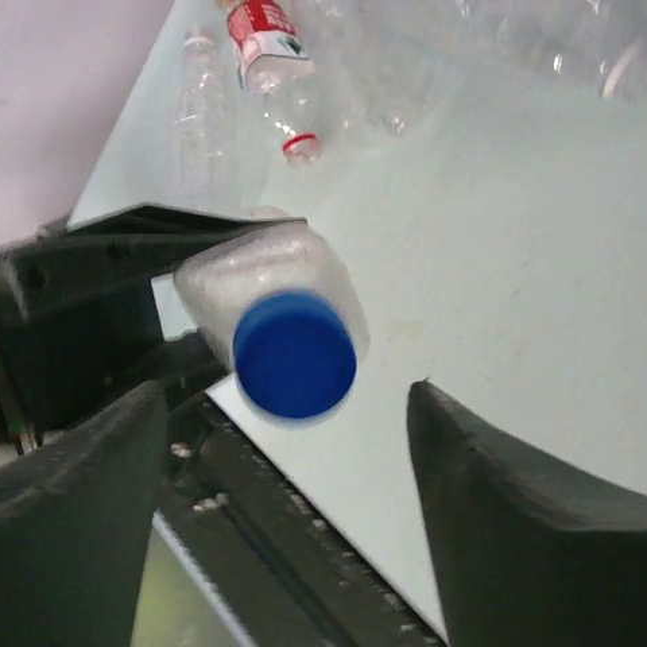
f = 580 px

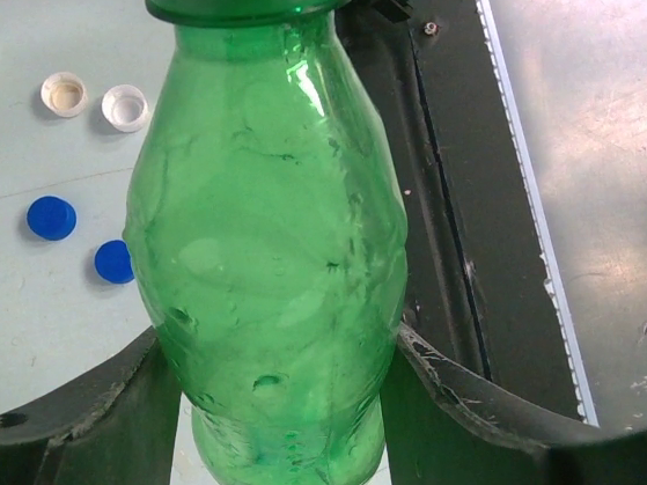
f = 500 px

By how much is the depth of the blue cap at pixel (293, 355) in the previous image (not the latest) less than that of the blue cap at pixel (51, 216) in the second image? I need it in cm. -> 20.7 centimetres
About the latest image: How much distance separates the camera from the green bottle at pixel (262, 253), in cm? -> 8.5 centimetres
